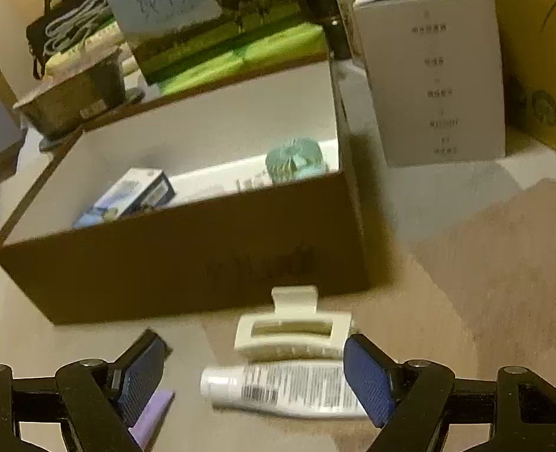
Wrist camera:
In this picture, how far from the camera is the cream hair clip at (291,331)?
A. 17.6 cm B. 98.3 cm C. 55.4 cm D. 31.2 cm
D.
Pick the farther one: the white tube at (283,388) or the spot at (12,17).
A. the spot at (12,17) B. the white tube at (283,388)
A.
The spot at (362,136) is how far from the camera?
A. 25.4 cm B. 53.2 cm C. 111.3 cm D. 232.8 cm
B.
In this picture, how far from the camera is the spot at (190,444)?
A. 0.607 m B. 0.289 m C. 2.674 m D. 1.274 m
B.
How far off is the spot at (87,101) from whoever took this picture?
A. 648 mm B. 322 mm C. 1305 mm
A.
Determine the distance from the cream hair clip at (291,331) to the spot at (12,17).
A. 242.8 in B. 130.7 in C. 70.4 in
C.
